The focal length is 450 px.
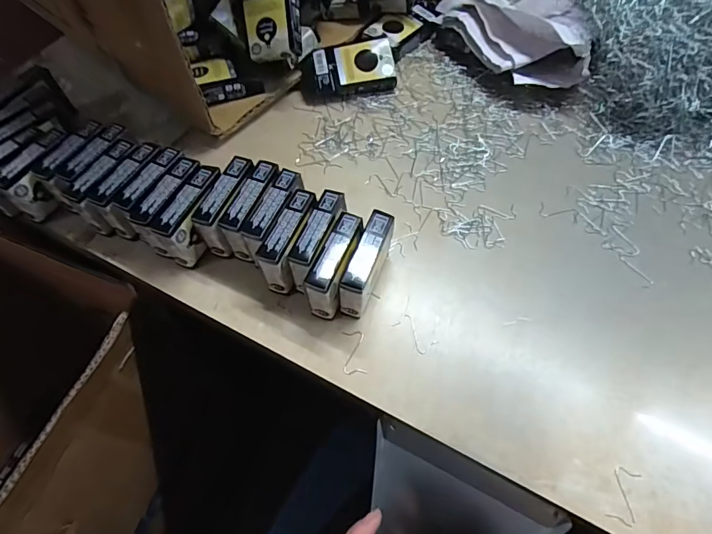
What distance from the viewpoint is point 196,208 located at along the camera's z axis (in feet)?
1.210

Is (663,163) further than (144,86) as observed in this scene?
No

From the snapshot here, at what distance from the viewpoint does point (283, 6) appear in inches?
17.62

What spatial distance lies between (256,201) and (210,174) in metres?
0.052

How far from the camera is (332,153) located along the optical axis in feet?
1.537

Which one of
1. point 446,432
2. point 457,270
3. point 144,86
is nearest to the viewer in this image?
point 446,432

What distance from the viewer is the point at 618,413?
1.084 ft

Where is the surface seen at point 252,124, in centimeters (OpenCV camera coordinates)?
(-11.2, -15.5, 49.2)

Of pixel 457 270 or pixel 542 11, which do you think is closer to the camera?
pixel 457 270

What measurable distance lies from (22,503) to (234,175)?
322mm

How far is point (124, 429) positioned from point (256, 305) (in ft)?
0.782

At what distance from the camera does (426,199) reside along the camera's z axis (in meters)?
0.437

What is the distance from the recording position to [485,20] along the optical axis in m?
0.493

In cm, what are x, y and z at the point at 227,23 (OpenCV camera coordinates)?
(-13.3, -25.2, 46.8)

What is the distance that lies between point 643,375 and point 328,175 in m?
0.326

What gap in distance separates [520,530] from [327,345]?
0.648ft

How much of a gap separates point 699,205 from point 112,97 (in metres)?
0.632

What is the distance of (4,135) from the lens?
41.7 centimetres

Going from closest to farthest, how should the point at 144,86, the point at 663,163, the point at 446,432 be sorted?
the point at 446,432, the point at 663,163, the point at 144,86

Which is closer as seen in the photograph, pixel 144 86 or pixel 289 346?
pixel 289 346

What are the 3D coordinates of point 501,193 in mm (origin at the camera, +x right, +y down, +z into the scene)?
(143, -73, 439)

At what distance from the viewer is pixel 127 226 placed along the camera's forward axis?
0.405m

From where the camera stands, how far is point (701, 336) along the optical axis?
1.179 feet
